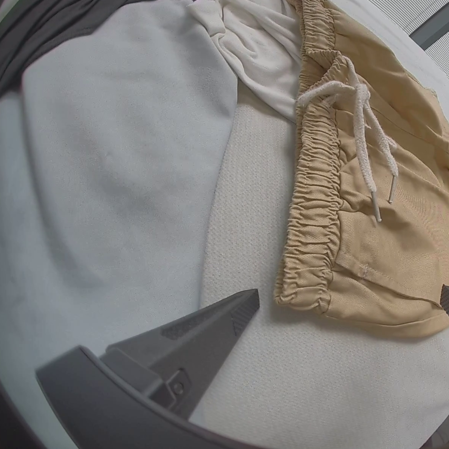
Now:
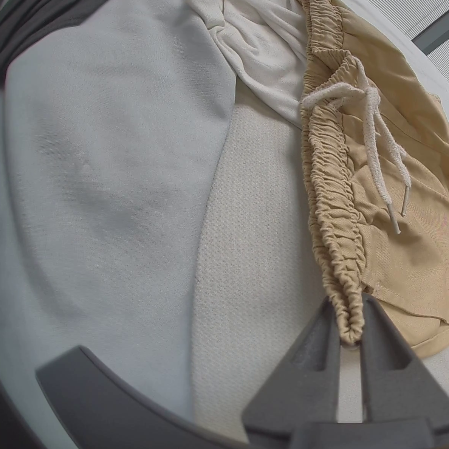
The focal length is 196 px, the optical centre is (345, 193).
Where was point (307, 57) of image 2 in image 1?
[302, 58]
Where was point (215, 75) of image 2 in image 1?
[219, 77]
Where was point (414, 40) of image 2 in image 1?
[412, 34]
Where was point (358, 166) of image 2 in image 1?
[350, 157]
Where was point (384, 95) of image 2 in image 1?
[376, 91]
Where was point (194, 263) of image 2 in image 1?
[204, 240]
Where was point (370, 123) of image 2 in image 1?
[359, 115]
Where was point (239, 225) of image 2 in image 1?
[243, 208]
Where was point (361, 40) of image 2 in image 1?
[353, 40]
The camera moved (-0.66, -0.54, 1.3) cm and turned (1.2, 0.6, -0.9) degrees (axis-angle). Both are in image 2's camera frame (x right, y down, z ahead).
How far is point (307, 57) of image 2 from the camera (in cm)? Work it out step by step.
Same point in image 1: (302, 58)
Lens distortion: too large to triangulate
Depth by eye ≈ 12.9 cm
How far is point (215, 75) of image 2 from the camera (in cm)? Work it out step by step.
Same point in image 1: (219, 77)
Lens distortion: too large to triangulate
Depth by eye ≈ 8.9 cm
